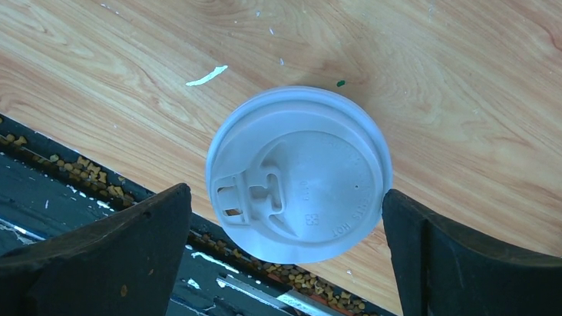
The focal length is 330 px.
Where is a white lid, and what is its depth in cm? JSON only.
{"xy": [299, 168], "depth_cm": 14.7}
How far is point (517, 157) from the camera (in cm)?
24.4
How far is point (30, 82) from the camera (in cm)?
24.6
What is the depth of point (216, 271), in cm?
30.2
